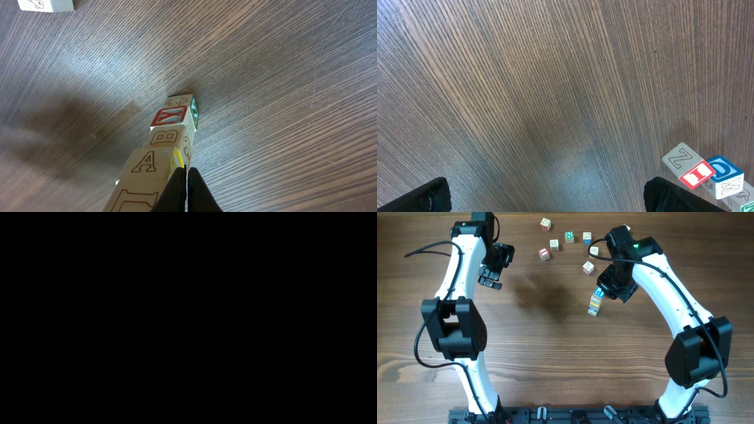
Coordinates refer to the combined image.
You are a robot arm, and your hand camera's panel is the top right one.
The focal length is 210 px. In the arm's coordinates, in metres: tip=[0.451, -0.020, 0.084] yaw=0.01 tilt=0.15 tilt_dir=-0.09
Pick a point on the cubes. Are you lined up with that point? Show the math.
Cubes: pixel (696, 172)
Where the gripper would land: (534, 104)
Gap right in the image ≈ 0.155 m
Gap up in the image ≈ -0.068 m
Image right, in the arm's axes = (cos(yaw), sin(yaw)) = (cos(0.01), sin(0.01)) = (1.000, 0.010)
Image up, in the arm's axes = (-sin(yaw), cos(yaw)) = (-0.010, 1.000)
Move = gap right * image right + gap up * image up = 0.155 * (1.000, 0.010) + (-0.068) * (-0.010, 1.000) = (0.156, -0.066) m
Target = tip + move = (0.451, -0.020) + (0.156, -0.066) = (0.607, -0.086) m
Distance to move = sqrt(0.156^2 + (-0.066)^2) = 0.169 m
Lined up (within 0.02 m)? 0.169 >= 0.02, so no
